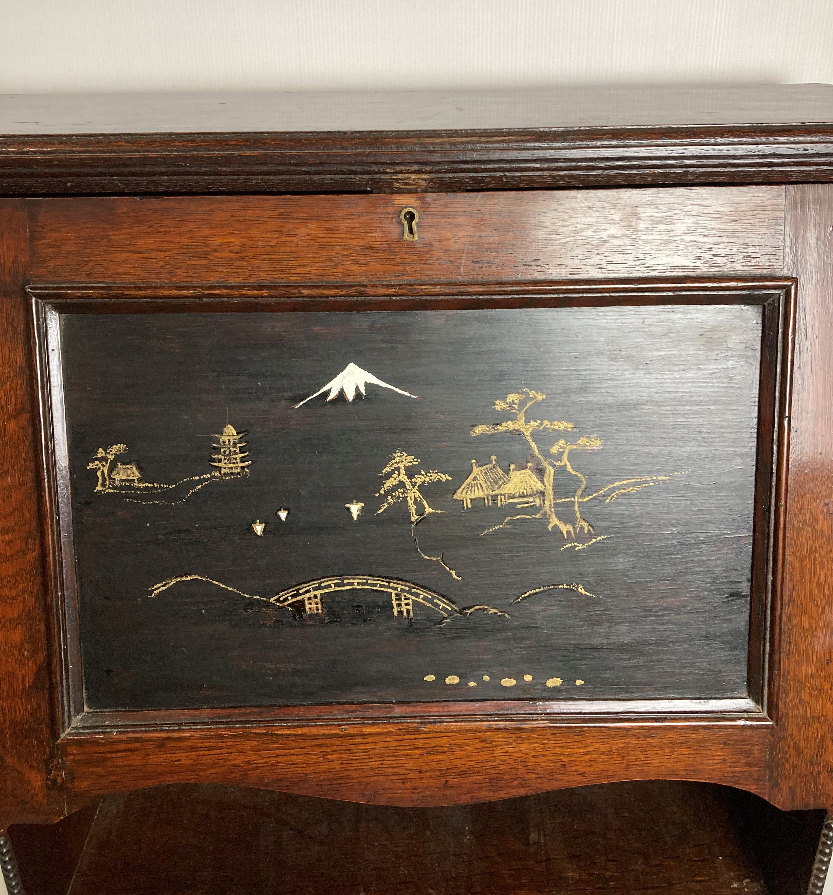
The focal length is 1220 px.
From one end to the other, the black lacquered panel near (409, 502) is roughly 0.507 m.
As the crow flies, the black lacquered panel near (409, 502) to the wooden panel frame near (414, 713) is 0.165 m.
The black lacquered panel near (409, 502) appears at a camera distance of 0.913 m.
The estimated length of the wooden panel frame near (414, 713) is 0.543 m.
